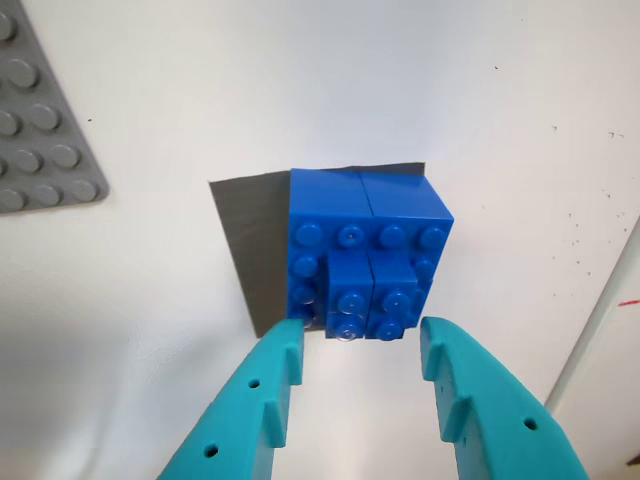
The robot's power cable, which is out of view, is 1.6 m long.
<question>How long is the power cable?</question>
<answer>1.6 m</answer>
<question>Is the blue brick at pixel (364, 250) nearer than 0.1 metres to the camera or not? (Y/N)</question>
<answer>Y</answer>
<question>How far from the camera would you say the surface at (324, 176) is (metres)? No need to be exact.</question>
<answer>The surface at (324, 176) sits 0.08 metres from the camera.</answer>
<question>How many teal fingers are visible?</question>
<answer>Two</answer>
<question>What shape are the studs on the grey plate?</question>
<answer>The studs are round.</answer>
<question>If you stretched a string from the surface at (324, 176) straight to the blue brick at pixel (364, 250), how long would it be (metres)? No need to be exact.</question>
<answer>The distance of the surface at (324, 176) from the blue brick at pixel (364, 250) is about 0.02 metres.</answer>
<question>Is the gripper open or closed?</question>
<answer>Open</answer>
